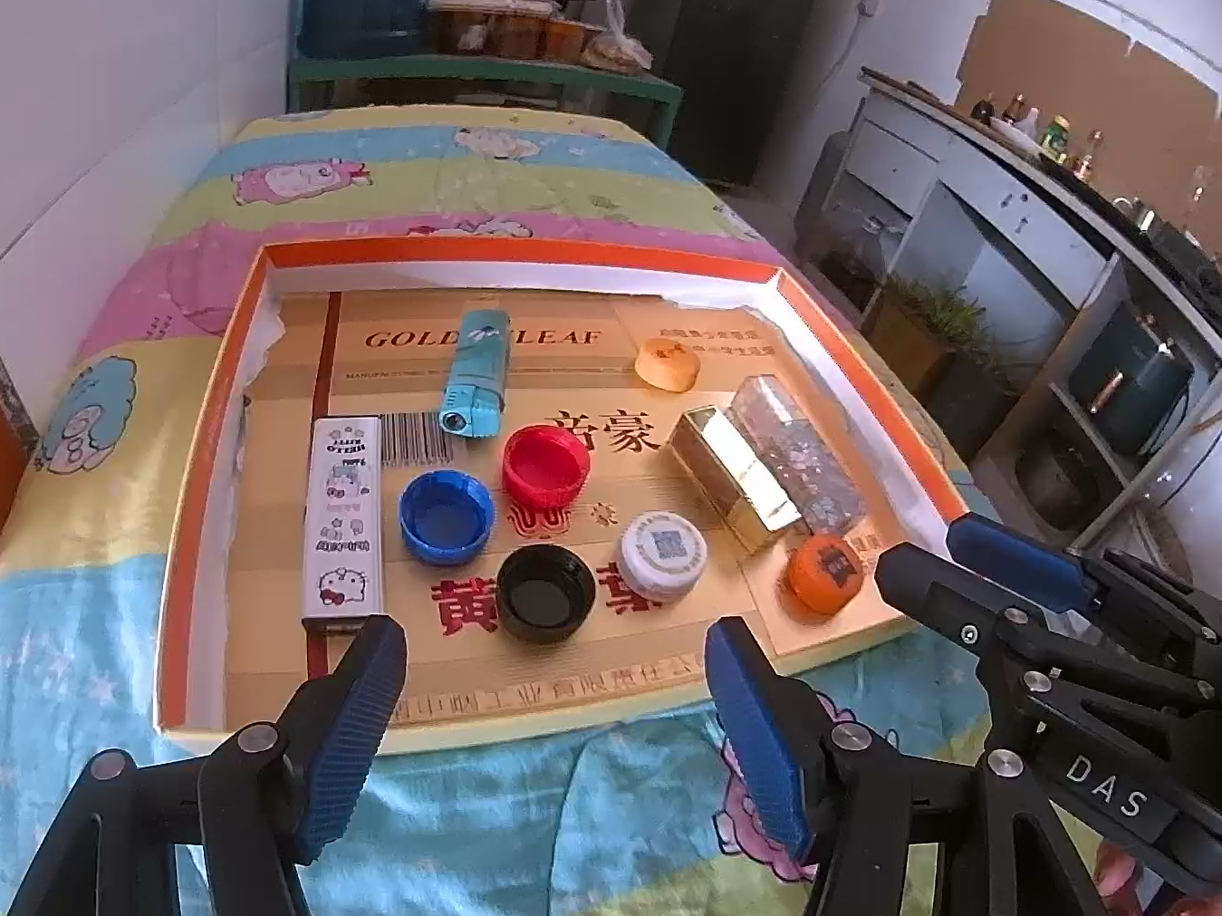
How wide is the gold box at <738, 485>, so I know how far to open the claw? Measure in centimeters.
I'd say 2.4 cm.
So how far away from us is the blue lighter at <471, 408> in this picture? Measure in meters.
The depth is 0.193 m.
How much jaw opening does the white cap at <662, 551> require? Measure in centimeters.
Roughly 2.9 cm.
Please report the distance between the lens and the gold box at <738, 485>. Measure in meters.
About 0.199 m from the camera.
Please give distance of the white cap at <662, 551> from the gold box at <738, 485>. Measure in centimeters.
My estimate is 4.4 cm.
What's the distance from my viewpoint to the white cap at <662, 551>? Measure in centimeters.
17.8 cm or so.
